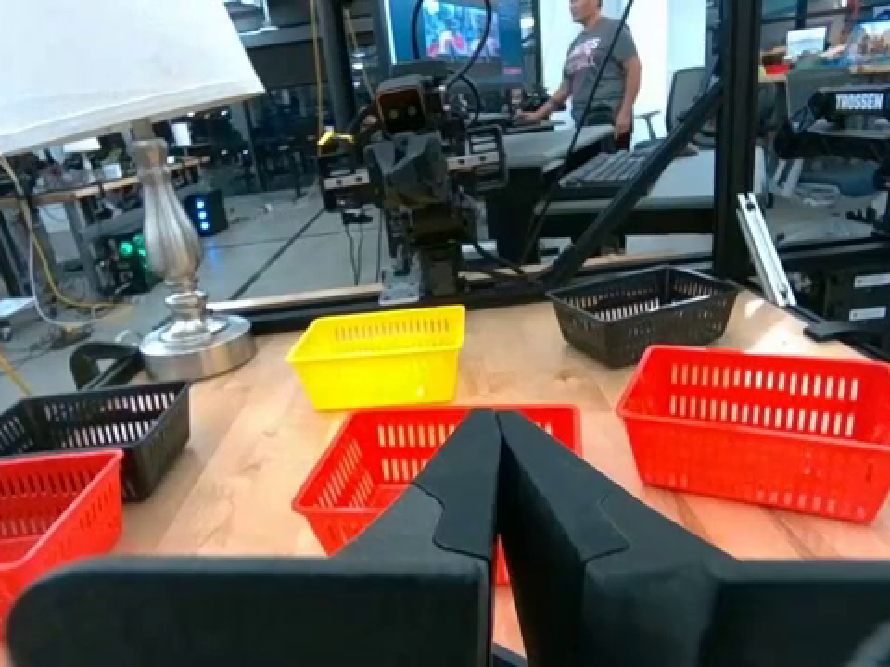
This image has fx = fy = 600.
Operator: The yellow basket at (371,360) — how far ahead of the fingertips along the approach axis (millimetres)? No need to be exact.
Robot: 371 mm
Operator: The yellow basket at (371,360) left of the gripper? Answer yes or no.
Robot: Yes
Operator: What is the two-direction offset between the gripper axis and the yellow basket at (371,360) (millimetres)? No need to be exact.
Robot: Left by 66 mm, down by 133 mm
